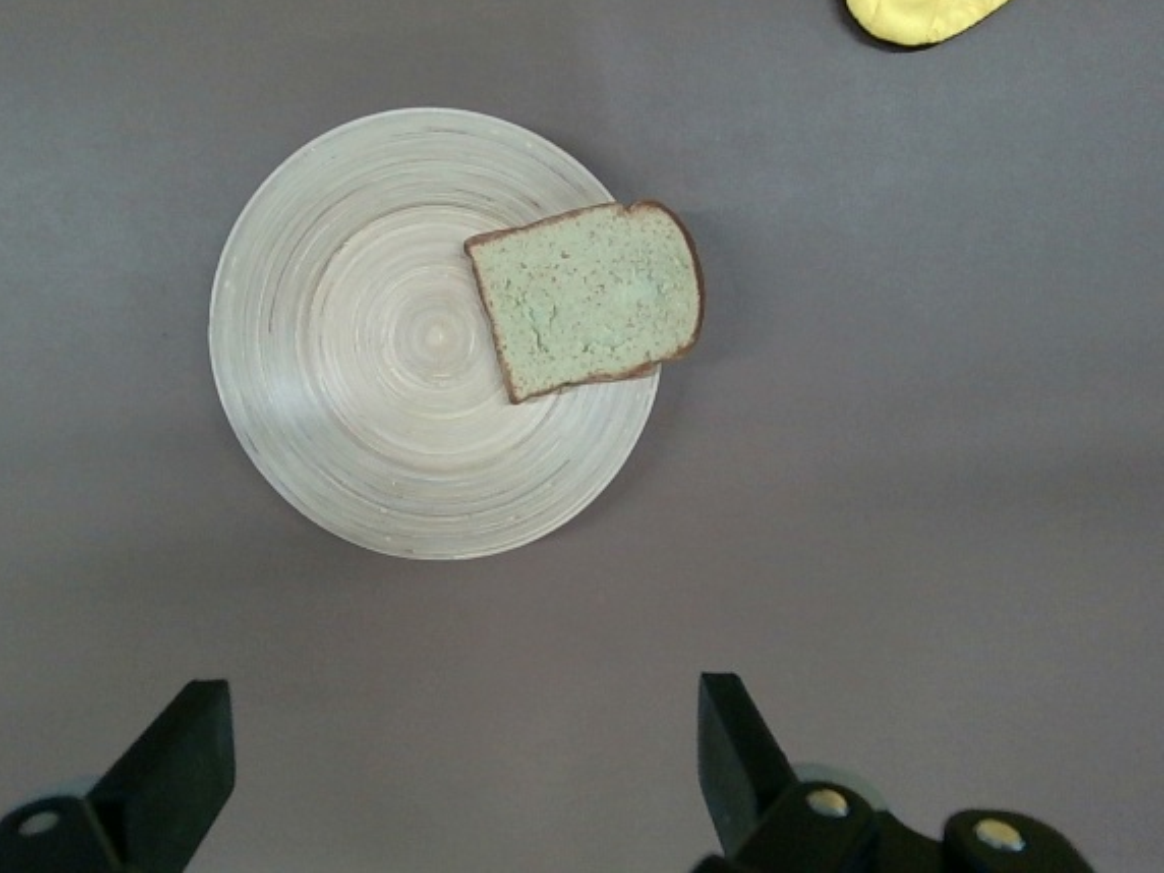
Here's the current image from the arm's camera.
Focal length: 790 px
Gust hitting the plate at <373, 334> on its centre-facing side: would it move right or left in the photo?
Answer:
left
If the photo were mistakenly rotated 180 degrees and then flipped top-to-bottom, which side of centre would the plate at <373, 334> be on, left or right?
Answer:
right
